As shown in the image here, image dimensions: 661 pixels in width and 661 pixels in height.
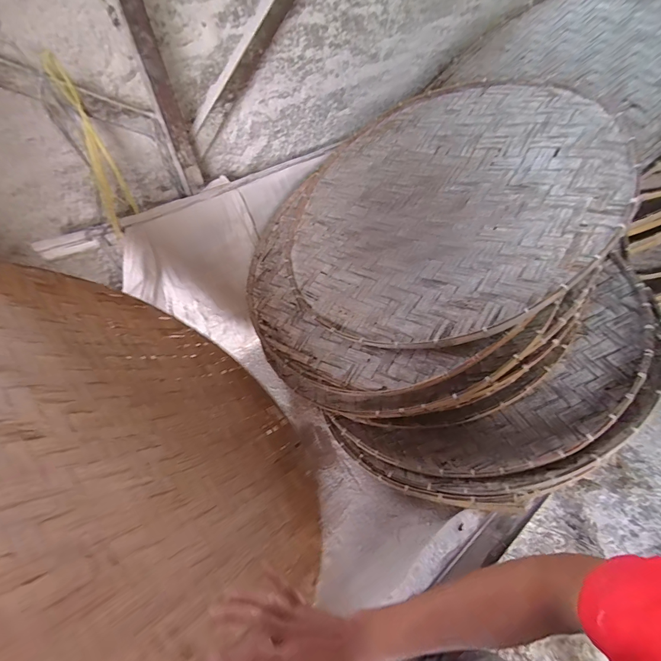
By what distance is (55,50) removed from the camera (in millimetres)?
750

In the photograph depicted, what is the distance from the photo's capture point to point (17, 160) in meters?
0.806

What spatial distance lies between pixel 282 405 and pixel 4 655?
0.653 meters

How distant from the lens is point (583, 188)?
62.9 cm

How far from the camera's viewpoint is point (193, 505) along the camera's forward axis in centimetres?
54.5

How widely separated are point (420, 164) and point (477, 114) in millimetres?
158

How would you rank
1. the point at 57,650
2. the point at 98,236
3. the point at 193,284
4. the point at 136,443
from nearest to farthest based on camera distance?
1. the point at 57,650
2. the point at 136,443
3. the point at 98,236
4. the point at 193,284

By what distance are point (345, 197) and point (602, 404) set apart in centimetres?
71.4

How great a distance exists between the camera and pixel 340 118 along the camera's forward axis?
1224 millimetres

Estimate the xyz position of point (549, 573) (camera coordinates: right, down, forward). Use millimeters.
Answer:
(223, 248, 362)

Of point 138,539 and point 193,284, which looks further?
point 193,284

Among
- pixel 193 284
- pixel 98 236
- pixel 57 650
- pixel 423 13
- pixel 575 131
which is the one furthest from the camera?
pixel 423 13

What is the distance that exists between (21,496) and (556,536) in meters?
1.503

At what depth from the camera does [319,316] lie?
0.810 metres

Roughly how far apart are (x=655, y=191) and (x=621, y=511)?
107.2 centimetres

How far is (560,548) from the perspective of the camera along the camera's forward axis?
121.4cm

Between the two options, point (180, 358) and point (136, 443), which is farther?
point (180, 358)

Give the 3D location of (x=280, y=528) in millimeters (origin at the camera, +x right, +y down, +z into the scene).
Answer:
(-88, 346, 621)

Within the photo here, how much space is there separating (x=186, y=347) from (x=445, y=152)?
752 millimetres

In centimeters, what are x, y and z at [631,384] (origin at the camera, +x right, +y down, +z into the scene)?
(52.6, 9.5, 61.9)

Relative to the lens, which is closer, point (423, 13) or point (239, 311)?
point (239, 311)

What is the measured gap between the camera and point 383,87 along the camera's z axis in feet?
4.099

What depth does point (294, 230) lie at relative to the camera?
3.155ft
